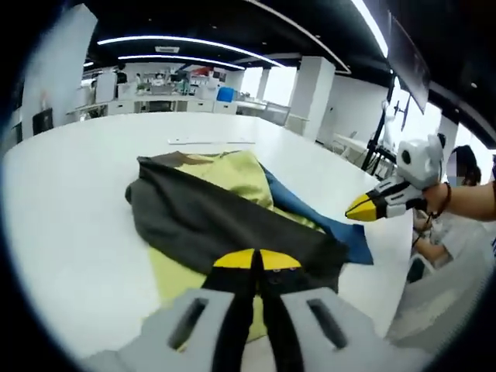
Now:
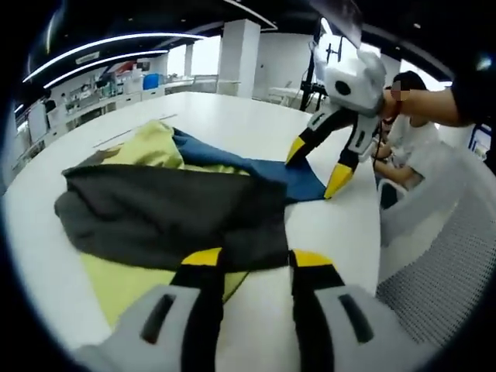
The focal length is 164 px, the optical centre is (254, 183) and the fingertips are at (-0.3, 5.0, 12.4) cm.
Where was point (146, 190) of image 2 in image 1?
[238, 219]
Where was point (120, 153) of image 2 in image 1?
[210, 171]
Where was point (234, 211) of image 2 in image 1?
[309, 260]
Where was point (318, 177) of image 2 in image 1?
[368, 245]
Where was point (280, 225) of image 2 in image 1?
[335, 278]
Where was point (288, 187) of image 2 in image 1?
[349, 251]
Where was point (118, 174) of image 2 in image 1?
[211, 194]
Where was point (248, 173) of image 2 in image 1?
[325, 231]
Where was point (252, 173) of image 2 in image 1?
[328, 233]
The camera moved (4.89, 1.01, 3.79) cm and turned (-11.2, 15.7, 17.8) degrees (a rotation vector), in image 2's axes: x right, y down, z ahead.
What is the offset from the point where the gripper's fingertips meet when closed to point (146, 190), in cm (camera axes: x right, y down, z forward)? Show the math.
Match in image 1: (238, 219)
Lens distortion: too large to triangulate
Depth by eye ≈ 13.4 cm
Right of the camera ≈ -10.6 cm
Down from the camera ≈ 0.7 cm
Offset = (right, down, depth) - fingertips = (-10.6, 0.7, 13.4) - (-0.3, 5.0, 12.4) = (-10.3, -4.3, 1.0) cm
Between the fingers? no
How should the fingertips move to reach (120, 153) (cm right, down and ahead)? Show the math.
Match in image 1: (210, 171)
Lens distortion: too large to triangulate
Depth by eye ≈ 16.8 cm
Right of the camera ≈ -18.7 cm
Down from the camera ≈ -4.1 cm
Offset = (right, down, depth) - fingertips = (-18.7, -4.1, 16.8) - (-0.3, 5.0, 12.4) = (-18.4, -9.1, 4.4) cm
Between the fingers? no
